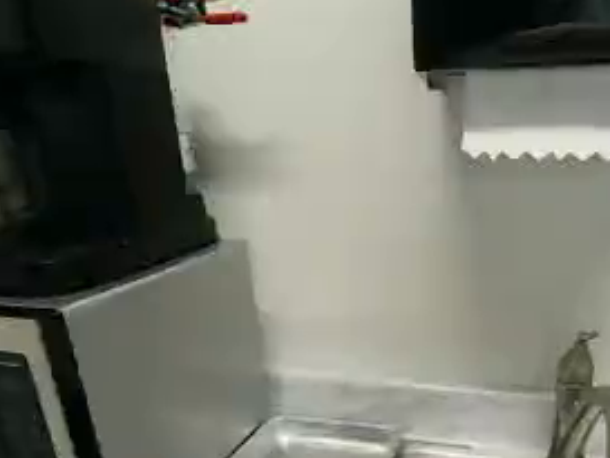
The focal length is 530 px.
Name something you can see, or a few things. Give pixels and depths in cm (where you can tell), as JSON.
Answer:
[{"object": "coffee maker", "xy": [101, 99], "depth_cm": 63.9}, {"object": "tap", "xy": [577, 409]}]

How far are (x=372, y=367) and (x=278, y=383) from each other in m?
0.167

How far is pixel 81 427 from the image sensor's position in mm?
530

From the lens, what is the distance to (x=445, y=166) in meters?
0.764

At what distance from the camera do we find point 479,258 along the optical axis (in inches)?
30.05

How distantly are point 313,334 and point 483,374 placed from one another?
28.8 centimetres

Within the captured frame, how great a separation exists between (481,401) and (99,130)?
1.994ft

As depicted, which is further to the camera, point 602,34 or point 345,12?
point 345,12

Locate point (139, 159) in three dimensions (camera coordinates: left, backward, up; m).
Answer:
(0.180, -0.678, 0.069)

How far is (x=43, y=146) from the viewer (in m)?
0.660

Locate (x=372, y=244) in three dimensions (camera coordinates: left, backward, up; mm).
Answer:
(-101, -824, -25)

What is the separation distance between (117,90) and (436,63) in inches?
13.20

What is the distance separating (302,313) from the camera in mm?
891

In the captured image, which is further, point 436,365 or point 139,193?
point 436,365

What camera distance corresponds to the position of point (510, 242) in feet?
2.435

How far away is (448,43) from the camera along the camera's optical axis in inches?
21.11

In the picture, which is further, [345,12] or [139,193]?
[345,12]

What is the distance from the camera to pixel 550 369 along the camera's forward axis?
742 mm
